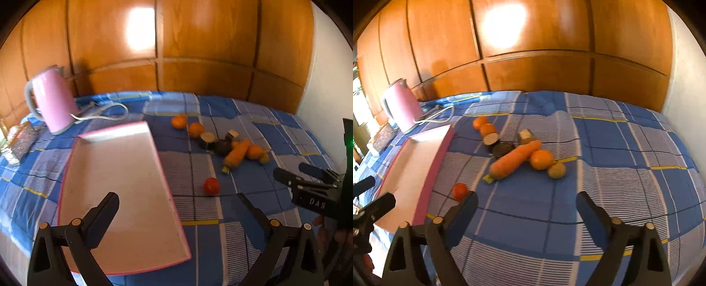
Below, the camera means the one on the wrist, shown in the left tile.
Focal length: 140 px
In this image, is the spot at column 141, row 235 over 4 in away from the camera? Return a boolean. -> True
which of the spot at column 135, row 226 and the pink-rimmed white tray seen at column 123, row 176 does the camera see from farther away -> The pink-rimmed white tray seen at column 123, row 176
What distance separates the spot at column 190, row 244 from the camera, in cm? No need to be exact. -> 16 cm
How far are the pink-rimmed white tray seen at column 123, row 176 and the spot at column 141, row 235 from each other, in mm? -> 116 mm
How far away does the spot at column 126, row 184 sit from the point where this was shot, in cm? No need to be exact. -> 23 cm
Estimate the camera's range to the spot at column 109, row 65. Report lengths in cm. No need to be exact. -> 40 cm
